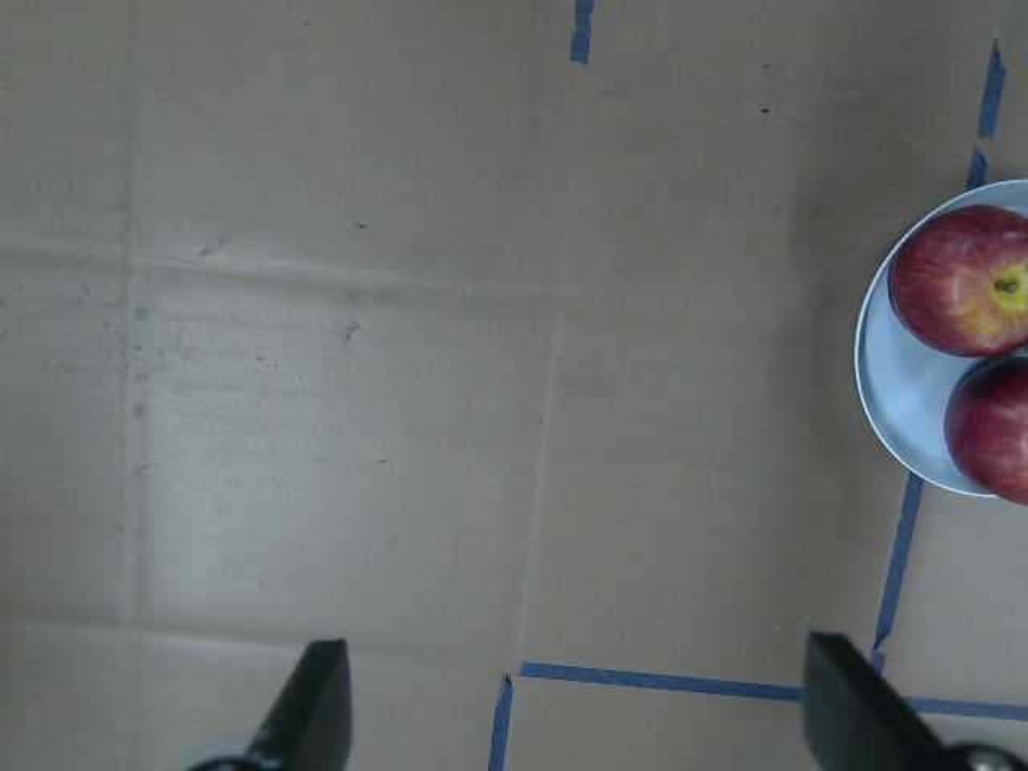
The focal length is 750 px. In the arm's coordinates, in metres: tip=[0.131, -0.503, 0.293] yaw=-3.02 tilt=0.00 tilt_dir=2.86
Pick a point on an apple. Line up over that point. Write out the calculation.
Apple: at (958, 273)
Spot straight below the gripper: (536, 426)
Offset right in the picture ~ 0.211 m
Offset up in the picture ~ 0.085 m
Picture right, in the arm's axes = (cos(yaw), sin(yaw)) = (cos(-3.02), sin(-3.02)) = (-0.993, -0.121)
Picture up, in the arm's axes = (-sin(yaw), cos(yaw)) = (0.121, -0.993)
Move = offset right * picture right + offset up * picture up = 0.211 * (-0.993, -0.121) + 0.085 * (0.121, -0.993) = (-0.199, -0.110) m
Goal = tip + move = (0.131, -0.503) + (-0.199, -0.110) = (-0.068, -0.613) m
Length of the move = sqrt((-0.199)**2 + (-0.110)**2) = 0.227 m
Lined up to begin with (within 0.02 m)? 0.227 >= 0.02, so no
